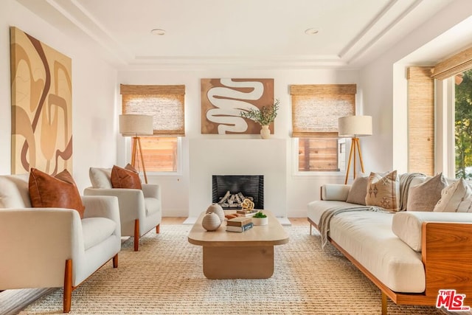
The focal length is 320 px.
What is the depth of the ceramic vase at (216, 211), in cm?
288.9
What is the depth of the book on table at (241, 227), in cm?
261.1
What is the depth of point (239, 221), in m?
2.62
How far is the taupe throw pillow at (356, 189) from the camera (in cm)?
368.6
